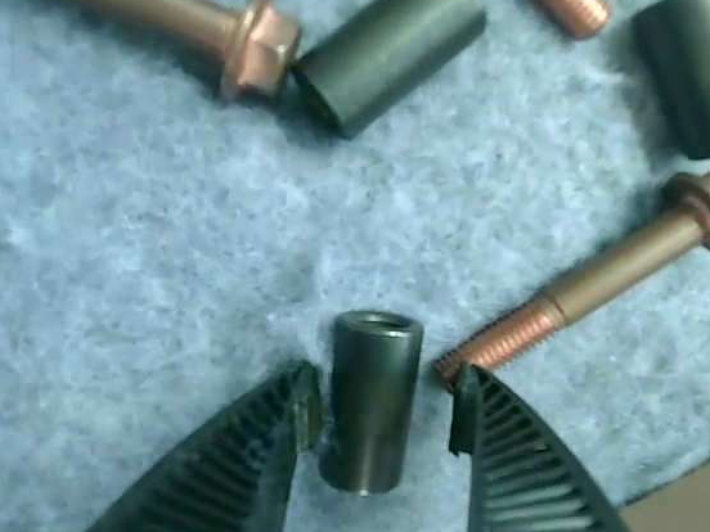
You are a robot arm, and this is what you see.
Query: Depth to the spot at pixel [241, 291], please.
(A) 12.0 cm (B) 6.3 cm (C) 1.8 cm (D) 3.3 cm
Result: A
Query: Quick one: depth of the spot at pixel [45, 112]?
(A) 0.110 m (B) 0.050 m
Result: A
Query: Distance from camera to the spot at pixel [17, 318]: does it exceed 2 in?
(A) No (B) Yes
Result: B
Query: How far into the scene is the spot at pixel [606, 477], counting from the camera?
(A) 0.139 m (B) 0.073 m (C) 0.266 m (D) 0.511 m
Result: A
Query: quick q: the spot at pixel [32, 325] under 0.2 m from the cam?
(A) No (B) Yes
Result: B
